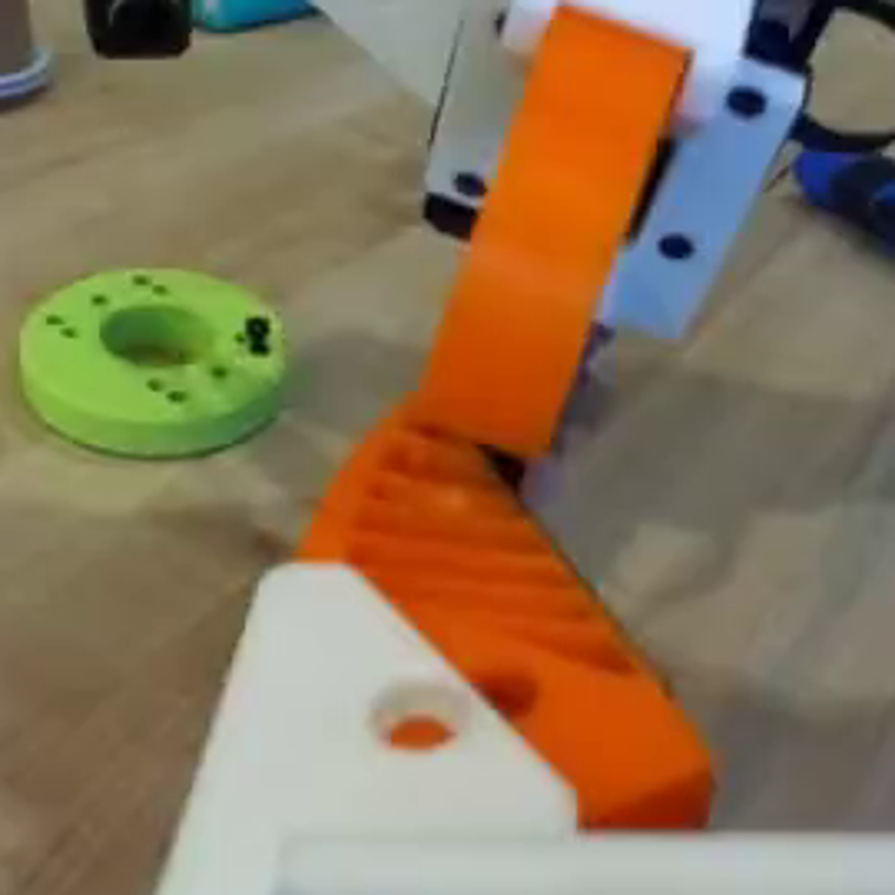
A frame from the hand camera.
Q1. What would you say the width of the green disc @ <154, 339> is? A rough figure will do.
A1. 8 centimetres.

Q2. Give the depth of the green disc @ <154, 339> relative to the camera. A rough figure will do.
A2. 43 centimetres.

